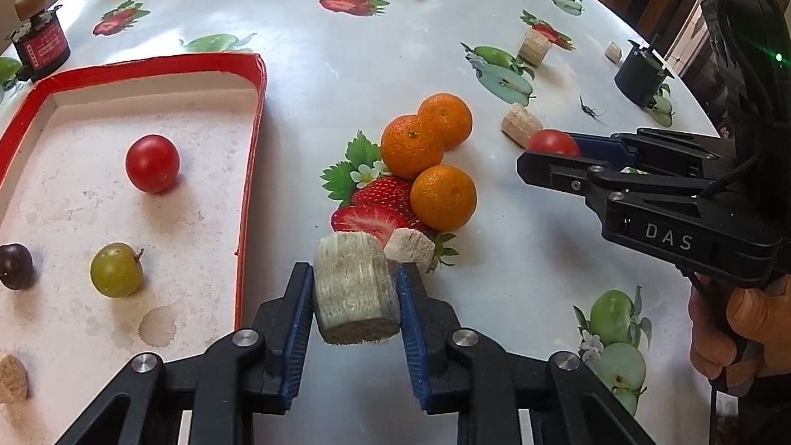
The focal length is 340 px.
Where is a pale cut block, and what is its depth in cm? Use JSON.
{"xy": [357, 305], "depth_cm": 10.0}
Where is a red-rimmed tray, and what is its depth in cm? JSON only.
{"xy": [183, 96], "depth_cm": 22.0}
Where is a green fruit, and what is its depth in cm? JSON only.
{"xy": [115, 270], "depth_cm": 12.5}
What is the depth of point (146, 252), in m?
0.153
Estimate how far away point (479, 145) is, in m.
0.225
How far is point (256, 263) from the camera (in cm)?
16.2
